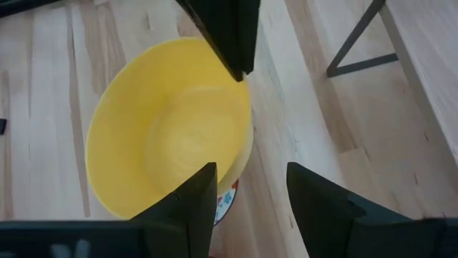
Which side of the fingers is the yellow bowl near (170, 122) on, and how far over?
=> Left 5.8 cm
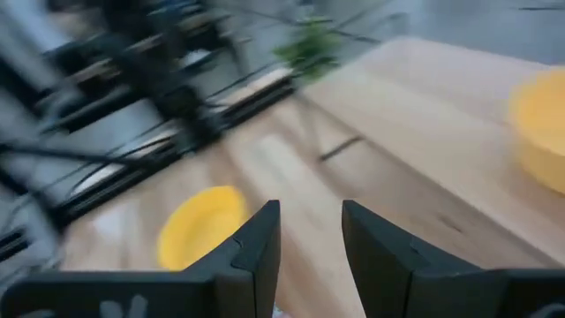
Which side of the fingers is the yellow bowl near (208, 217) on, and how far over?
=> Left 11.7 cm
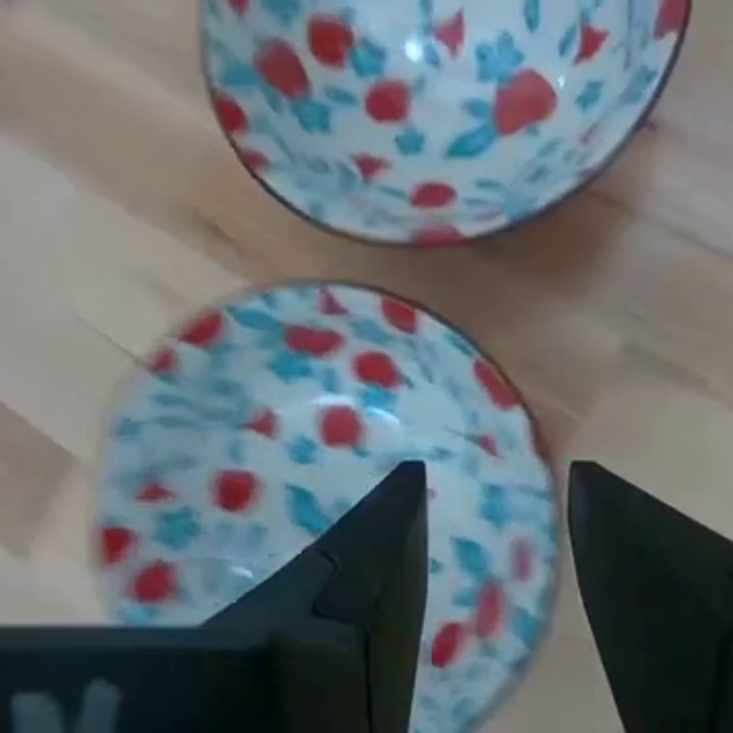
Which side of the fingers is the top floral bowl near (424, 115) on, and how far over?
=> Left 1.5 cm
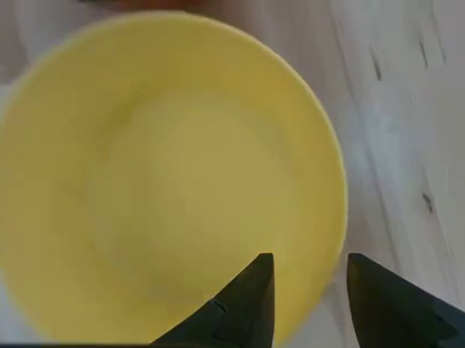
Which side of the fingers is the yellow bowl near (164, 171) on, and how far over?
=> Left 6.0 cm
